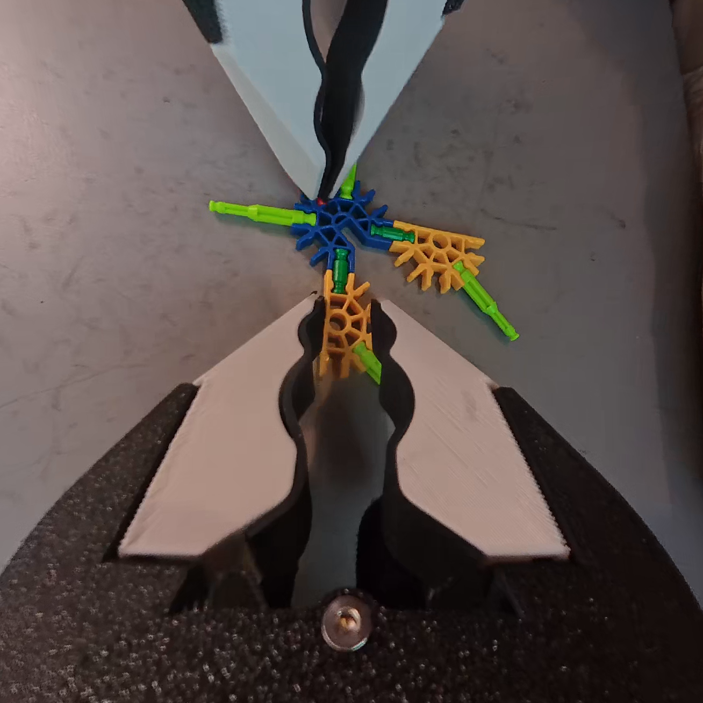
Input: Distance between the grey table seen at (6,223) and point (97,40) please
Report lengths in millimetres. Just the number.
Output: 77
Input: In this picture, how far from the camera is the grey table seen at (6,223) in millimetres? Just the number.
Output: 138
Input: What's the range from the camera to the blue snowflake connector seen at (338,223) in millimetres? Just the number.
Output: 158
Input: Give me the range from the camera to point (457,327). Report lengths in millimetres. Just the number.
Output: 167
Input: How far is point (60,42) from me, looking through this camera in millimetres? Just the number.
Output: 155
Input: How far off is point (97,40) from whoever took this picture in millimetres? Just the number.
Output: 158
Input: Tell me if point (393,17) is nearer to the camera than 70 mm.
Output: no
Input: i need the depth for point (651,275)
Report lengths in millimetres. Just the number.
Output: 194
